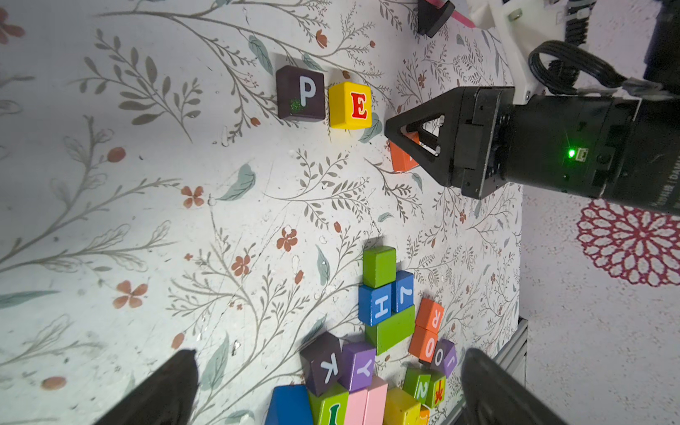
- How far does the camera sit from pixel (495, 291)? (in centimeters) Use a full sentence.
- In this image, the depth of pixel (495, 291) is roughly 47.8 cm.
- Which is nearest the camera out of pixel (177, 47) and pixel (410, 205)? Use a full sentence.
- Of pixel (177, 47) and pixel (410, 205), nearest the camera position is pixel (177, 47).
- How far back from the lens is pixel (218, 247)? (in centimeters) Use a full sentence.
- Along the camera's viewing axis, pixel (218, 247) is 17.2 cm out.
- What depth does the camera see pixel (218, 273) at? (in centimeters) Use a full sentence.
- The camera sees pixel (218, 273) at a depth of 17.3 cm.
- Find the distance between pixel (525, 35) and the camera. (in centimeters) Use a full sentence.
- Relative to the camera, pixel (525, 35) sits at a depth of 17.0 cm.
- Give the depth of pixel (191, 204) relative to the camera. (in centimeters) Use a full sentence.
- The estimated depth of pixel (191, 204) from the camera is 16.0 cm.
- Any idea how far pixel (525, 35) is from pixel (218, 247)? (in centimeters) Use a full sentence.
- The straight-line distance between pixel (525, 35) and pixel (218, 247) is 22.7 cm.
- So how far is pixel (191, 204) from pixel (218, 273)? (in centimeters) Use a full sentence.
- The vector from pixel (191, 204) to pixel (218, 273) has a length of 4.2 cm.
